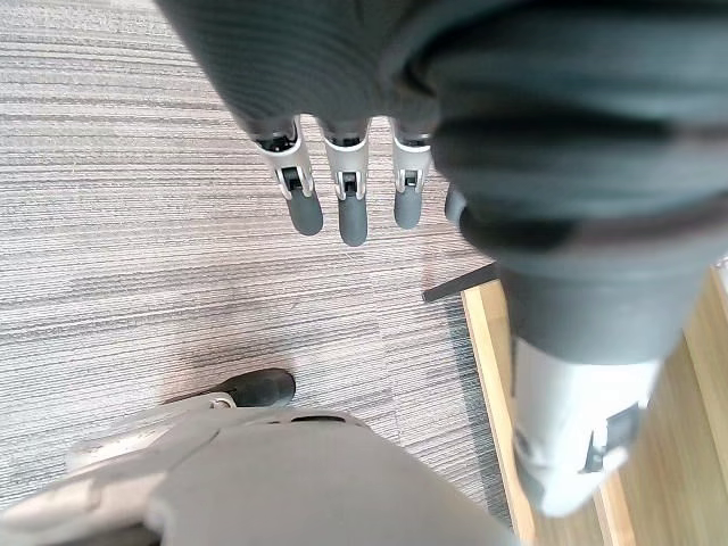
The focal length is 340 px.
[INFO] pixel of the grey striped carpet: (113, 228)
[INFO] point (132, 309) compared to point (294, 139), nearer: Point (294, 139)
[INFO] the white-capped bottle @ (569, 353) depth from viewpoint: Not found
